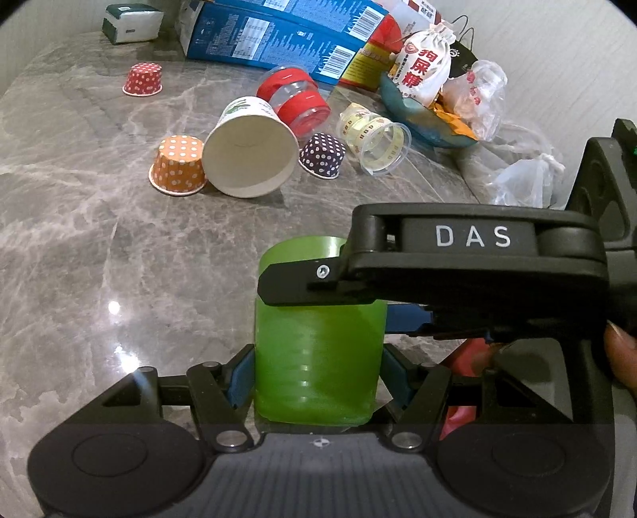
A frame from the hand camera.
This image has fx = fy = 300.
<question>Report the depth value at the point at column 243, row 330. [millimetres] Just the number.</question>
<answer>172</answer>
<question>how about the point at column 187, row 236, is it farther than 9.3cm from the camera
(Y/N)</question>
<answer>Y.</answer>
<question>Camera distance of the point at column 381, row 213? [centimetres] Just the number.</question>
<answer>7.1</answer>
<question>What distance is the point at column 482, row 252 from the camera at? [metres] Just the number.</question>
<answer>0.061</answer>
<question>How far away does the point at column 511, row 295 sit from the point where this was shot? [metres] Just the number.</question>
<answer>0.068</answer>
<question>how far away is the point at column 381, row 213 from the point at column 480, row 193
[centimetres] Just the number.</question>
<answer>54.6</answer>
